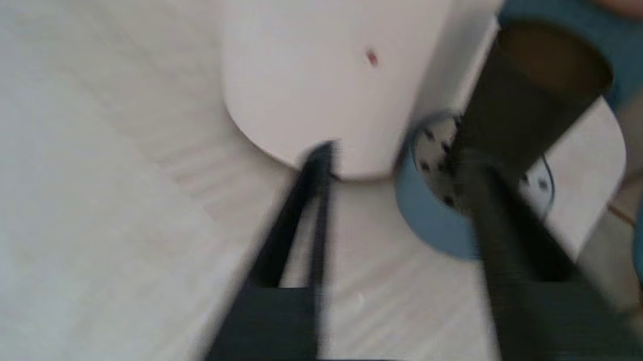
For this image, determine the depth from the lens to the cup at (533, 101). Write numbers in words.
ten inches

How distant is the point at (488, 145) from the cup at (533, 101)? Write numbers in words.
two inches

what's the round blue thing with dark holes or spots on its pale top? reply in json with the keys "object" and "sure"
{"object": "a short round blue container or holder", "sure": false}

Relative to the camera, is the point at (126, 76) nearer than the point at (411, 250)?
no

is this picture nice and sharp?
not really, it's soft and blurry all over, especially the gripper fingers up close.

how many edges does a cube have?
a cube has 12 edges.

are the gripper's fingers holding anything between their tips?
no, nothing's between them

